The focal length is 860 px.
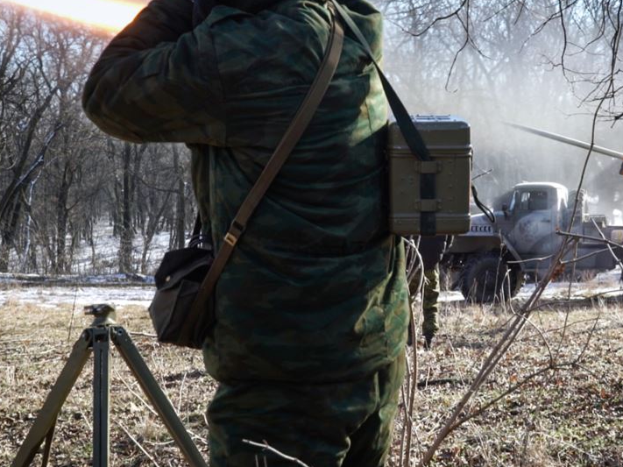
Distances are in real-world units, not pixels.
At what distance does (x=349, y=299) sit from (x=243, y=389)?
309 mm

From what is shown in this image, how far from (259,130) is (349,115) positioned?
0.74 ft

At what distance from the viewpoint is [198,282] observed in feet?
6.35

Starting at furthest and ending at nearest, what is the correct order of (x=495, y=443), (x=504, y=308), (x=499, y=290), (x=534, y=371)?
(x=499, y=290) → (x=504, y=308) → (x=534, y=371) → (x=495, y=443)

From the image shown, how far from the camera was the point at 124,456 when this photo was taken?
157 inches

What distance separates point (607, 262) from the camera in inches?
653

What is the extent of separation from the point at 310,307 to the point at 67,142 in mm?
26706

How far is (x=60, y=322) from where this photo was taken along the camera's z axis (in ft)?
29.5

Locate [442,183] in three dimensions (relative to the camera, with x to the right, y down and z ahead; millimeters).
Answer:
(316, -120, 2059)

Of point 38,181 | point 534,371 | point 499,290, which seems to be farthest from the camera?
point 38,181

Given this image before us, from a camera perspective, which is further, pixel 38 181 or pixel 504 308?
pixel 38 181

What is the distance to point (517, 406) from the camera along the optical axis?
489cm

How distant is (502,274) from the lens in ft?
49.8

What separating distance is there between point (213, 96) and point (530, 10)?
175 inches

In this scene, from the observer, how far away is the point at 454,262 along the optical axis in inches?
627

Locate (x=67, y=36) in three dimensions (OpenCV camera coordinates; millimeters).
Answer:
(-7320, -5915, 26507)

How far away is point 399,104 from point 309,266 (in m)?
0.44

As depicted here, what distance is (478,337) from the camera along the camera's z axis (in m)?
7.93

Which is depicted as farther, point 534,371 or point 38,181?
point 38,181

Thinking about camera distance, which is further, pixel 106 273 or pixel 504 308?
pixel 106 273

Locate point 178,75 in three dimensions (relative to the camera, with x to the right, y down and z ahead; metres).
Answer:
(-0.28, -0.33, 1.83)

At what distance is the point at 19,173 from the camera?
25850mm

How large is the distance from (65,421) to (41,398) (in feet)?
1.77
